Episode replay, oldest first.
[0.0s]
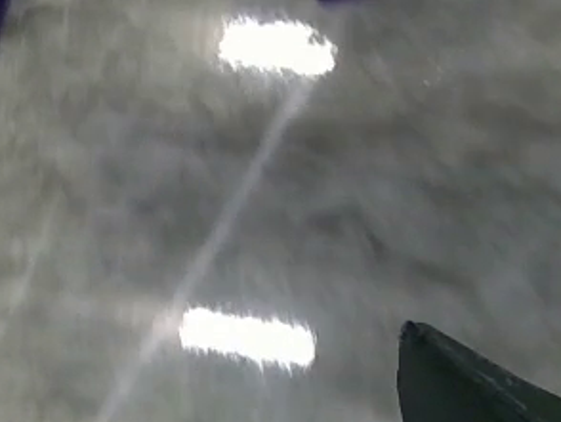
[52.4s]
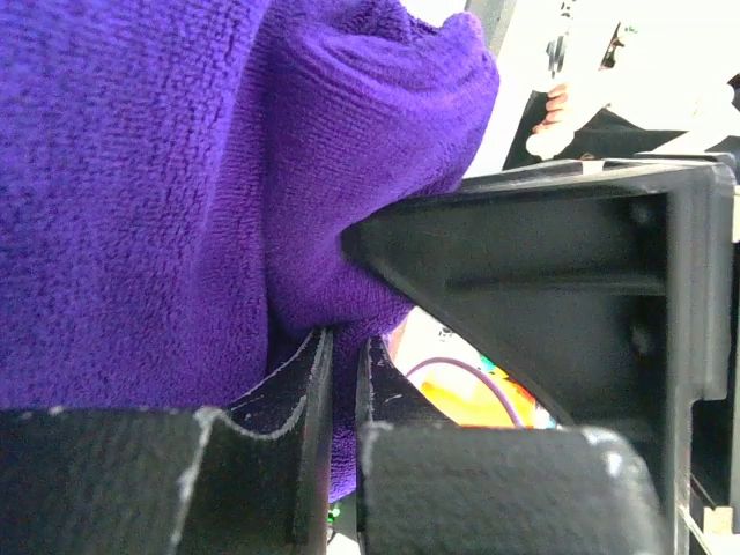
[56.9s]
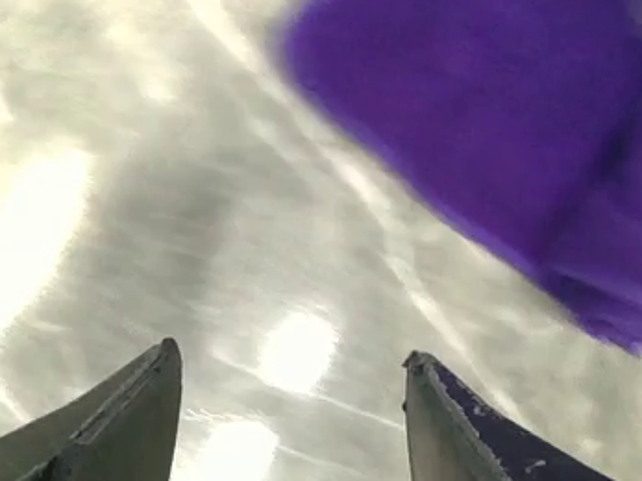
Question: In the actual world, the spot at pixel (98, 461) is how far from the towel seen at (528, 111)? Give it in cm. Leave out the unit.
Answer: 23.3

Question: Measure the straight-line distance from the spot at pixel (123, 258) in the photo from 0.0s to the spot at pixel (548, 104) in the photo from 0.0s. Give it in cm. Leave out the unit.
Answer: 11.3

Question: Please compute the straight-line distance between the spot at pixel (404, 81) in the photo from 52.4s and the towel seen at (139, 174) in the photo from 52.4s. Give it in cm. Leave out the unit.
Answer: 5.9

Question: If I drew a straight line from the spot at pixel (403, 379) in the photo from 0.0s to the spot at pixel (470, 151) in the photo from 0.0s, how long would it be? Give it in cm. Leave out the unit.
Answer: 6.3

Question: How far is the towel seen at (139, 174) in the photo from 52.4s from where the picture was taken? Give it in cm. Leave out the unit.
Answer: 7.8

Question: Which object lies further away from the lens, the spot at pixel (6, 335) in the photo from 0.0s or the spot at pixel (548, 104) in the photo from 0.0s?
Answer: spot at pixel (6, 335) in the photo from 0.0s

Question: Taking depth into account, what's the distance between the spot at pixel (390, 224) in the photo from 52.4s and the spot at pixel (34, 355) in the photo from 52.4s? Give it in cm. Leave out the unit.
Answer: 8.2

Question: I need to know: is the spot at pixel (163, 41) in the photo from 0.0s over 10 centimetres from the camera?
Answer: Yes

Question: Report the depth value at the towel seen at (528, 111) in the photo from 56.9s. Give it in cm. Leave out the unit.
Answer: 28.5

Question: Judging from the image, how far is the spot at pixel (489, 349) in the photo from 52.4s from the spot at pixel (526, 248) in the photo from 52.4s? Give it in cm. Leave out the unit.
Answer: 2.9

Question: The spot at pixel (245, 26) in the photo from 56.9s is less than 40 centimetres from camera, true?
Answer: Yes

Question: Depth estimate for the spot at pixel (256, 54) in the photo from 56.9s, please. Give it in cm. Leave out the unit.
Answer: 26.0

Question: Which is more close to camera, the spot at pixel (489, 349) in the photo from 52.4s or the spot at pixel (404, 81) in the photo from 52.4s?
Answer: spot at pixel (404, 81) in the photo from 52.4s

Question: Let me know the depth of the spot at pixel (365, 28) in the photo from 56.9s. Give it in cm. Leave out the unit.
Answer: 26.9

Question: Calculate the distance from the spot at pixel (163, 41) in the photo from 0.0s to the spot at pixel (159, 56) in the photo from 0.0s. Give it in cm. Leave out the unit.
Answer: 0.4

